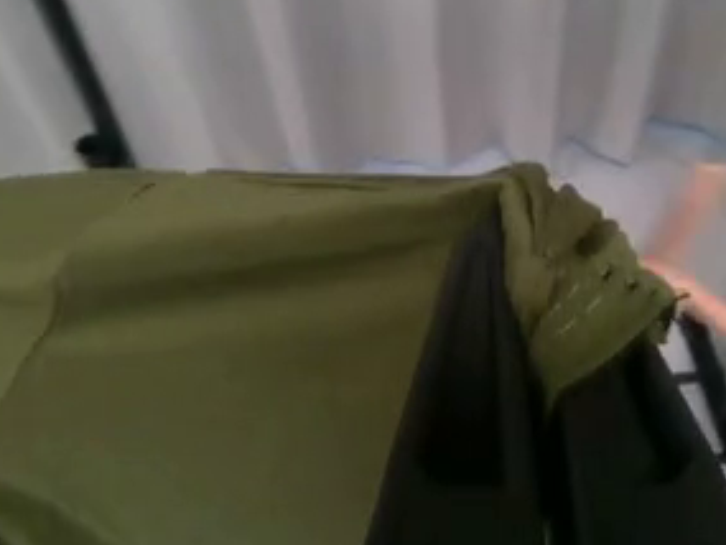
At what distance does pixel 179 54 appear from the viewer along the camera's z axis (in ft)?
4.459

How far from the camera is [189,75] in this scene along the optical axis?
4.569 ft

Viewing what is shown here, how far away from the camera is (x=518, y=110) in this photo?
150.5 cm

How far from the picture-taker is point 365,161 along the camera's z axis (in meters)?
1.617

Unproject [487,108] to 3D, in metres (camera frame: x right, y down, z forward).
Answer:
(0.238, -0.308, 1.534)

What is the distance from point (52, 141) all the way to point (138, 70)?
0.193 meters

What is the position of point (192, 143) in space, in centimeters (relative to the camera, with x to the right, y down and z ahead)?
(-30.4, -23.4, 153.5)

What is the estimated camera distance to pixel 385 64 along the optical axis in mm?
1437

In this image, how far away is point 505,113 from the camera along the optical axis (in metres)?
1.537

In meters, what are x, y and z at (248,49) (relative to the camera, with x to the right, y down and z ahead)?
(-0.186, -0.371, 1.393)

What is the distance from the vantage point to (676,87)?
4.956ft

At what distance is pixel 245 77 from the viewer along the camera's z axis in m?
1.433

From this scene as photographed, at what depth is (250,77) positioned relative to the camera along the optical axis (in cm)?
143.7
